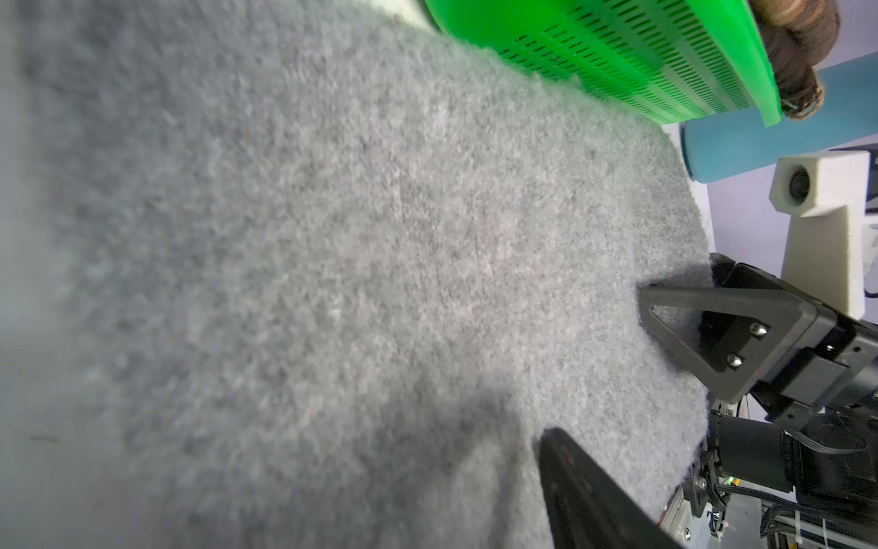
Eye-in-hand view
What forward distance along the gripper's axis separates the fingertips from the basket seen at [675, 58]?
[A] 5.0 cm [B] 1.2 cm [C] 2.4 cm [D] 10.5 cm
D

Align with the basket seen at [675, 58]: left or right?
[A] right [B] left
A

